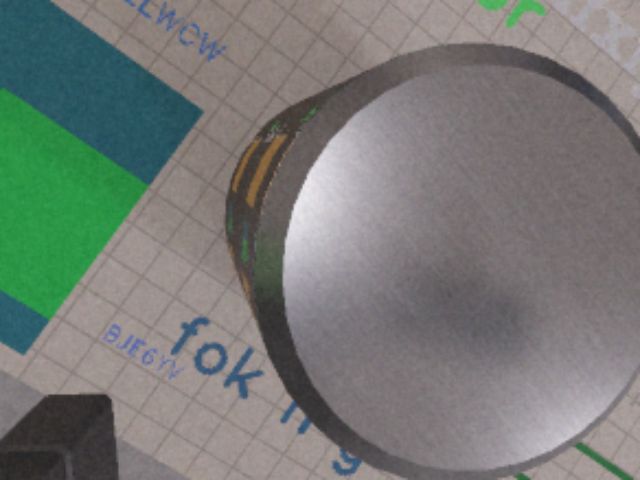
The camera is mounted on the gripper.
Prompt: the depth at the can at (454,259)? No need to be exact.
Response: About 5 inches

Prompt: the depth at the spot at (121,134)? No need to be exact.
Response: About 9 inches

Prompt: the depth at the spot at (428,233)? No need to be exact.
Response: About 5 inches

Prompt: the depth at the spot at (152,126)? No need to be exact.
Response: About 9 inches

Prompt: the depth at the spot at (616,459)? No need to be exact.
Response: About 10 inches

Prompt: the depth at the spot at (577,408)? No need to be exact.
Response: About 5 inches

